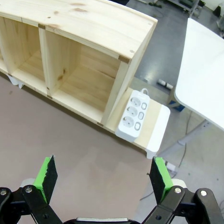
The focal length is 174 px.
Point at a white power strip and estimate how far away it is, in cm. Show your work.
Position in the image: (134, 115)
Edge pixels: (123, 111), (143, 120)
Span in pixels = sqrt((143 - 123)^2 + (120 - 111)^2) = 22 px
Real span ≈ 6.9 cm
Distance = focal length * real span / span in pixels = 174 * 6.9 / 22 = 54.6 cm
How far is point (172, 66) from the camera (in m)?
2.303
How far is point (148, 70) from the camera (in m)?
2.176
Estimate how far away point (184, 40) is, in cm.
280.2
